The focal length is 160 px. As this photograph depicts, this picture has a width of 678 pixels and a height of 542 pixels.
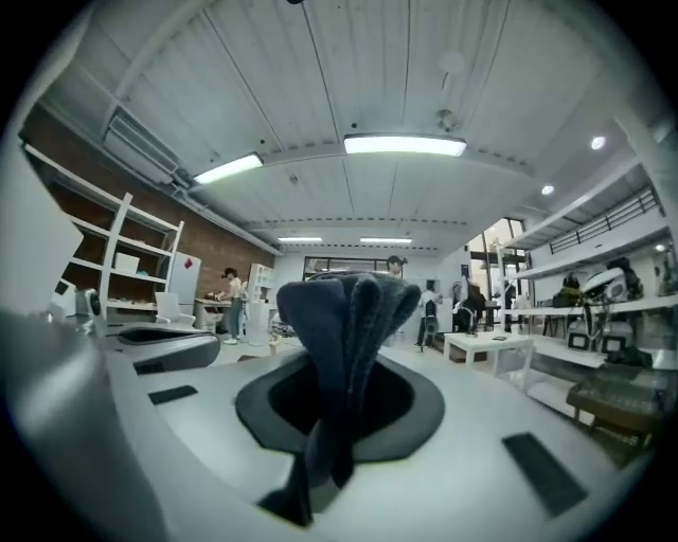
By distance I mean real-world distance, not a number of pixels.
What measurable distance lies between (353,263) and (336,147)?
4.054m

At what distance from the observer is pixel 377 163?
194.5 cm

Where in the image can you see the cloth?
(346, 314)

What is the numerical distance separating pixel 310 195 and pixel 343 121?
5.151 feet

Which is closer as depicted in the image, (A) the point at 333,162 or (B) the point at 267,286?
(A) the point at 333,162

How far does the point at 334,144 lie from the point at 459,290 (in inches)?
211.35

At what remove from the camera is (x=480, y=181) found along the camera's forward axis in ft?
5.926

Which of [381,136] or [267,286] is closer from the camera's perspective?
[381,136]

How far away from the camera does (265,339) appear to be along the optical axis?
3.382 meters

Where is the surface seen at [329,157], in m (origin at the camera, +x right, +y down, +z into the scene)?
(-0.159, -1.271, 1.640)

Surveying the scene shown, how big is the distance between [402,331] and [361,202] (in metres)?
3.883

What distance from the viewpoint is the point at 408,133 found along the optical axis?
1142 mm

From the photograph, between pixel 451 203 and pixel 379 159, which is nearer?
pixel 379 159

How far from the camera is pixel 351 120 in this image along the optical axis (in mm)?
1347

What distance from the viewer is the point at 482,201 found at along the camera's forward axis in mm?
2229

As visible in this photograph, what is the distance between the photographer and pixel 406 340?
4354 millimetres

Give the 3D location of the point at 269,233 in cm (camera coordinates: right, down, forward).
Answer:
(-228.2, -100.4, 458.7)

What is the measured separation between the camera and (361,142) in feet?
4.192
